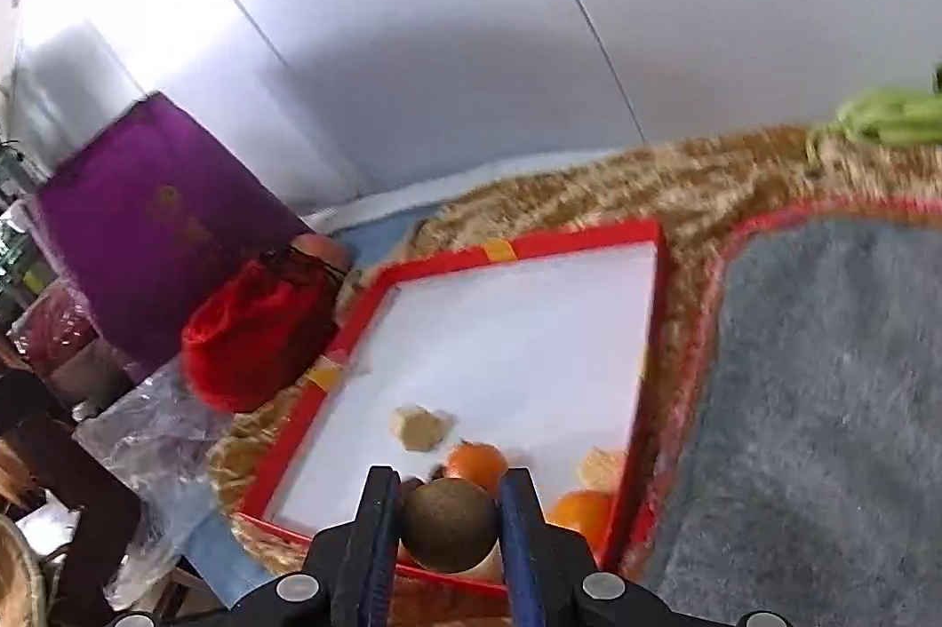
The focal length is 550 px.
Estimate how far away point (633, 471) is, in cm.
25.6
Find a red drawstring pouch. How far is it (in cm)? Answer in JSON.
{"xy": [269, 322], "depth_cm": 46.9}
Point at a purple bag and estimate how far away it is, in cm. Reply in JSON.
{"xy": [151, 214], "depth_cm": 50.8}
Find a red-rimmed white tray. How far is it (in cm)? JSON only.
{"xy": [526, 338], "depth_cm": 37.9}
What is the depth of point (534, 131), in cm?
53.2
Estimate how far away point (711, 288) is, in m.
0.31
